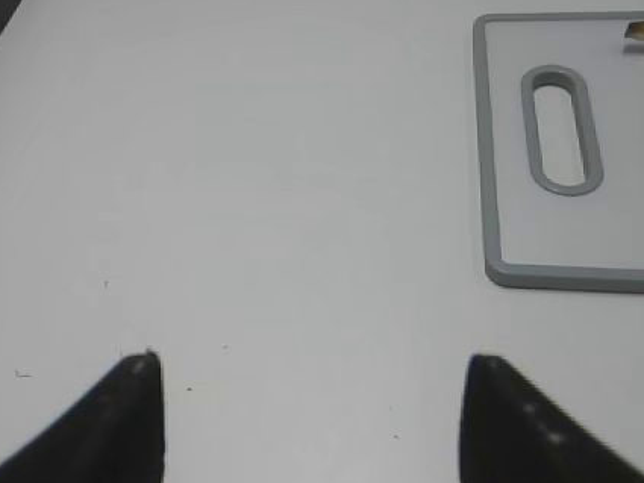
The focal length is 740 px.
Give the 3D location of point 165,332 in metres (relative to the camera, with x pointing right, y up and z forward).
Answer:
(-0.084, -0.049, 0.400)

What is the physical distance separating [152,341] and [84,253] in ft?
0.262

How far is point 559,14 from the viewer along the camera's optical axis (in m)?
0.529

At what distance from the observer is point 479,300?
39.6cm

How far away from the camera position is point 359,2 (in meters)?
0.565

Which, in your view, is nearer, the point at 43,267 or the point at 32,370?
the point at 32,370

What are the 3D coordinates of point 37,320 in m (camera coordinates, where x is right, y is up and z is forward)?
(-0.158, -0.044, 0.411)

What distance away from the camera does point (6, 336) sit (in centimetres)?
40.6

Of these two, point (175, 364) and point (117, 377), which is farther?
point (175, 364)

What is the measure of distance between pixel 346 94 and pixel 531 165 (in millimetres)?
134

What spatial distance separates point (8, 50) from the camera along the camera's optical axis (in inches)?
22.44

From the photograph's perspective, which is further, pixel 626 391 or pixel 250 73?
pixel 250 73

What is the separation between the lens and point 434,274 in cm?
40.8

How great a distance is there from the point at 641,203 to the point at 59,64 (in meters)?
0.413

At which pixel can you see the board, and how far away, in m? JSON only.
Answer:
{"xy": [626, 271], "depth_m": 0.392}

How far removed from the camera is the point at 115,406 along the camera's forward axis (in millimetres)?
98

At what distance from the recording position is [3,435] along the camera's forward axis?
0.370 m

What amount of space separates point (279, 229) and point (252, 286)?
0.138ft
